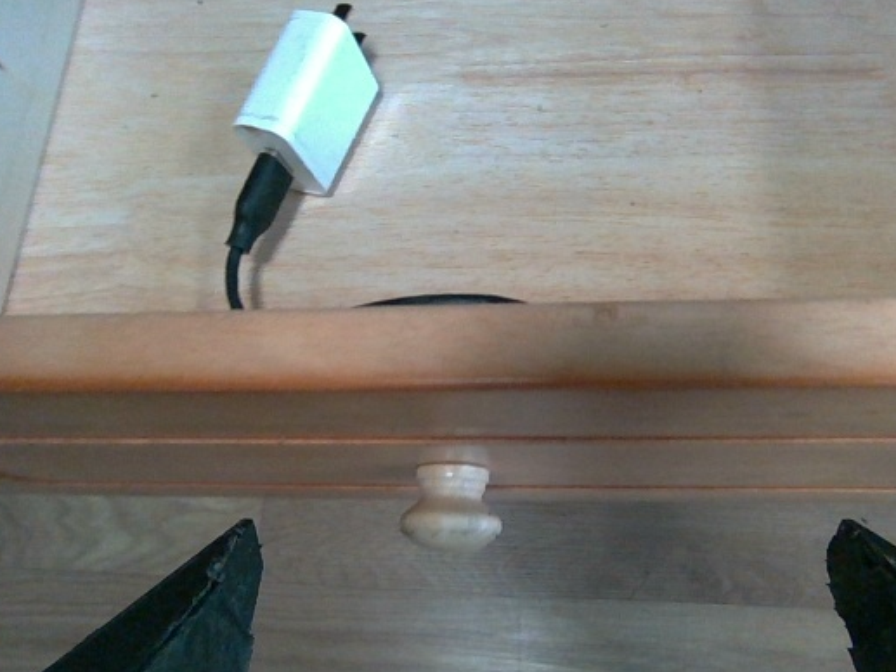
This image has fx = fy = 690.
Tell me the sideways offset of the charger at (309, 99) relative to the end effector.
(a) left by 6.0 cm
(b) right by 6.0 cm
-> a
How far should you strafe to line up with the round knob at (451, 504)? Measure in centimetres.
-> Left by 1.3 cm.
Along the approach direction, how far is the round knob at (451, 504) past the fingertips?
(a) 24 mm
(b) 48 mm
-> b
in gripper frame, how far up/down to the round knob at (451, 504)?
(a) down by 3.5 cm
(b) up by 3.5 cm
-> a
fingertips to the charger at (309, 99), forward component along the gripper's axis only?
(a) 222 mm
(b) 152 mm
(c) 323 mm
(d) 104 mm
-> b
